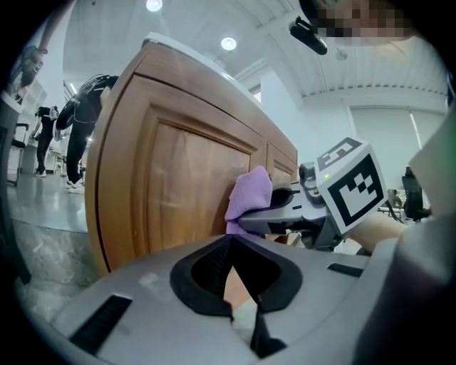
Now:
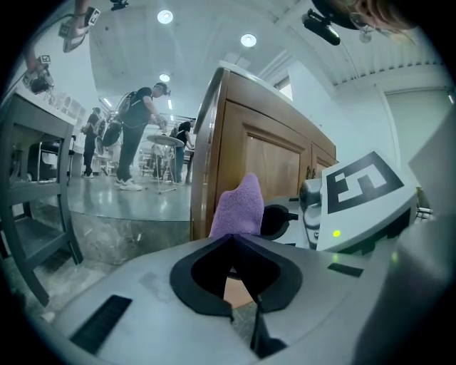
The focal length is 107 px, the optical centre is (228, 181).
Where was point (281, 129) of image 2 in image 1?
[221, 118]
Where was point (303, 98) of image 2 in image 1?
[271, 106]
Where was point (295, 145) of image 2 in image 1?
[242, 143]
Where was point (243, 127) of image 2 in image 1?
[150, 110]
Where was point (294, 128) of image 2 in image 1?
[243, 121]
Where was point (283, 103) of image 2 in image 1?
[230, 87]
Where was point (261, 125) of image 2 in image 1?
[183, 108]
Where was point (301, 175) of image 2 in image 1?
hidden
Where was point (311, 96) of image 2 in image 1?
[278, 105]
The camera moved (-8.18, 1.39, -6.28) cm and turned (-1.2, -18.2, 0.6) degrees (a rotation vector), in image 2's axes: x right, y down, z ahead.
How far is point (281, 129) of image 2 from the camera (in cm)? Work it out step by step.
Same point in image 1: (221, 118)
Lens distortion: too large to triangulate
Depth by eye: about 21.2 cm
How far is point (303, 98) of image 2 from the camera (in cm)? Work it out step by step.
Same point in image 1: (271, 106)
Lens distortion: too large to triangulate
Depth by eye: about 219.7 cm
